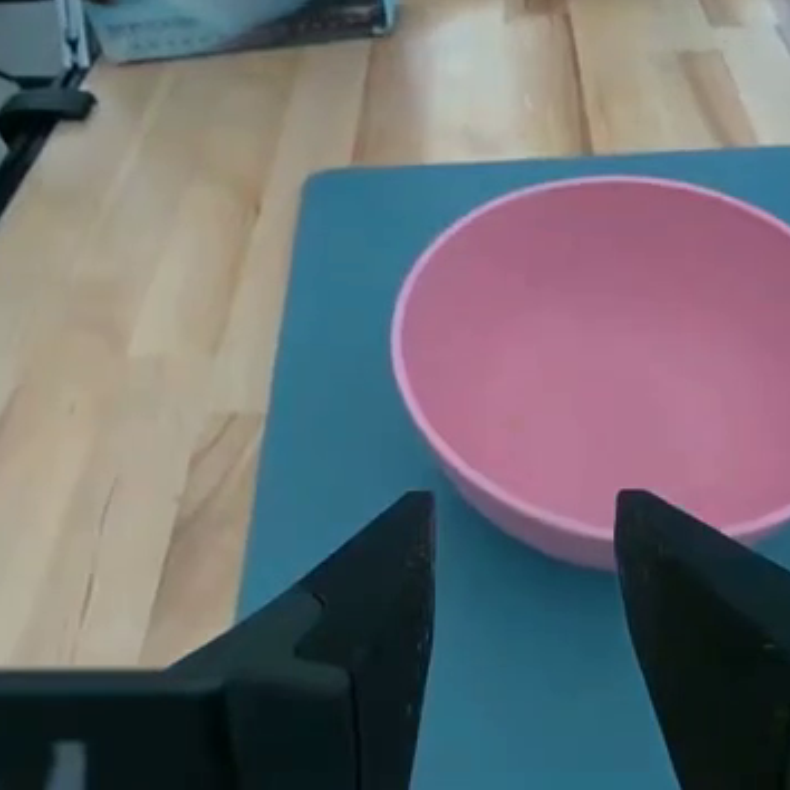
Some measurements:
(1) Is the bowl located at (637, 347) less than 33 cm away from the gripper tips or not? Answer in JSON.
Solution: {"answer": true}
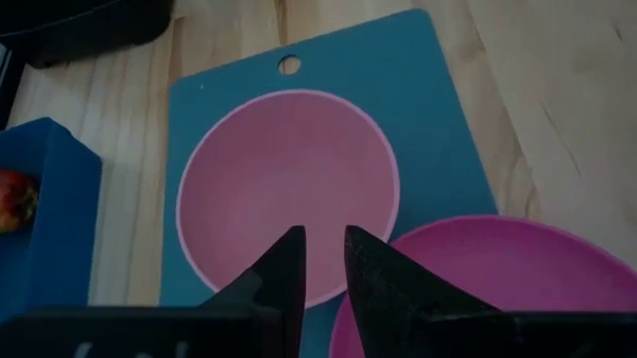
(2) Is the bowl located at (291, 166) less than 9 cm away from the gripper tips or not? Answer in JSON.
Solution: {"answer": false}
